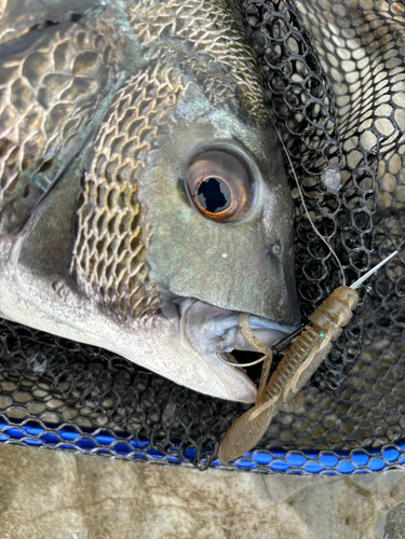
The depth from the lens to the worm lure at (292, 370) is 217 mm.
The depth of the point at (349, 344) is 254 mm.
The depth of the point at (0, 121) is 211 mm.
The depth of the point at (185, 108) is 204 mm.
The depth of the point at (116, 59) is 210 mm.
